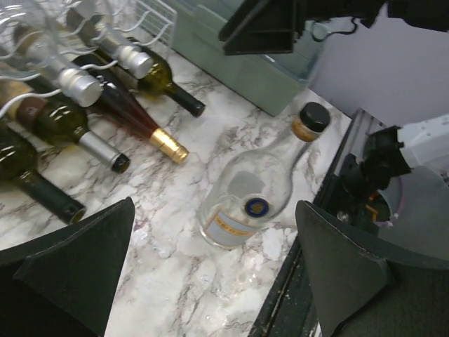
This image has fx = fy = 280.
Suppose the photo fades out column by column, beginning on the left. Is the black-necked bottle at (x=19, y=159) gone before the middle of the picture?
yes

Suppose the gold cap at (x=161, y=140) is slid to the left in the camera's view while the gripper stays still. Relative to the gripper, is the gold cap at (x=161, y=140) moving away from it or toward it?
away from it

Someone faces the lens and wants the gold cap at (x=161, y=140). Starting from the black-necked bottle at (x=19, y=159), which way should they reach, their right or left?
left

